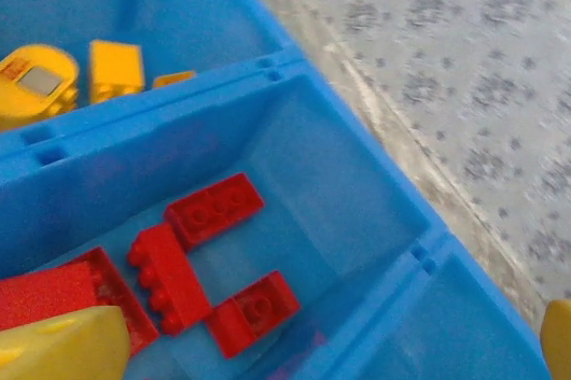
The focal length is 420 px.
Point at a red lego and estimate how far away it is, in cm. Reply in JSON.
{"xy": [239, 321], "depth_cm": 26.5}
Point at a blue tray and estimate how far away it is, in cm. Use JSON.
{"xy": [354, 250], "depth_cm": 31.7}
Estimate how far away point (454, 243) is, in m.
0.27
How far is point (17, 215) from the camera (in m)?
0.19
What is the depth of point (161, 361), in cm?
25.0
